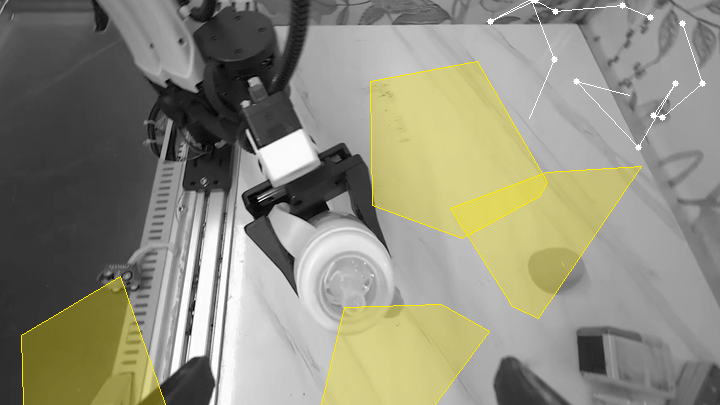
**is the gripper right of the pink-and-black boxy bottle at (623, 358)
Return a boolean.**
false

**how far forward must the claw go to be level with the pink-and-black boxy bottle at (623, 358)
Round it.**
Looks like 0.17 m.

